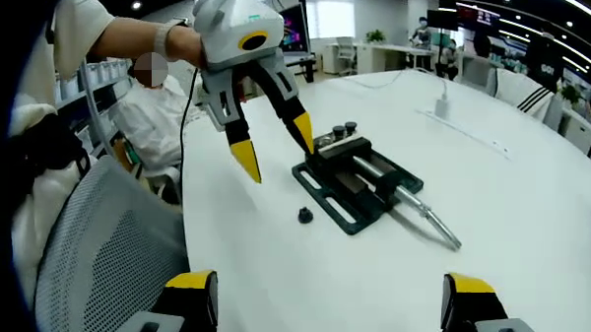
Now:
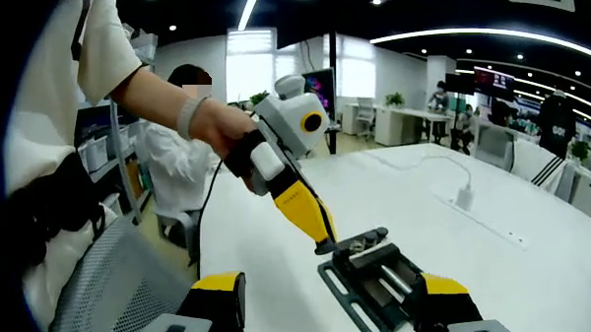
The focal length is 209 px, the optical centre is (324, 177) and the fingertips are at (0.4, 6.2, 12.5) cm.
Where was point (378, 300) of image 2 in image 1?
[351, 189]
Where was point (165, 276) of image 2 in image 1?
[150, 204]
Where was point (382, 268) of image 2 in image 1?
[354, 158]
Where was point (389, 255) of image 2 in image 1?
[360, 147]
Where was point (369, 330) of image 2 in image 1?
[345, 221]
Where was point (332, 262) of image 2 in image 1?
[306, 163]
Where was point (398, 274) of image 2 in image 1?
[371, 163]
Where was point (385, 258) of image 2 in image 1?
[356, 149]
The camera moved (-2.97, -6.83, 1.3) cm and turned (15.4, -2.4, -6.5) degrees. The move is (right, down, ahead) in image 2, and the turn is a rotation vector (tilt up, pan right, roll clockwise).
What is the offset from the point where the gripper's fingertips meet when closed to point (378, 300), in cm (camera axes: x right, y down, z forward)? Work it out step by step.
Same point in image 1: (351, 189)
Lens distortion: too large to triangulate
Depth: about 21.8 cm
Right of the camera: about 6.6 cm
Down from the camera: about 15.1 cm
From the fingertips = (right, down, depth) - fingertips = (6.6, 15.1, 21.8) - (0.4, 6.2, 12.5) = (6.2, 8.9, 9.3) cm
Would closing now pinch that exact spot? no
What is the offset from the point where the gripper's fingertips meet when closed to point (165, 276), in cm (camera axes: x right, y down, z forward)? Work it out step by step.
Same point in image 1: (150, 204)
Lens distortion: too large to triangulate
Depth: about 19.9 cm
Right of the camera: about -21.6 cm
Down from the camera: about 13.4 cm
From the fingertips = (right, down, depth) - fingertips = (-21.6, 13.4, 19.9) - (0.4, 6.2, 12.5) = (-22.0, 7.2, 7.4) cm
Would closing now pinch that exact spot? no
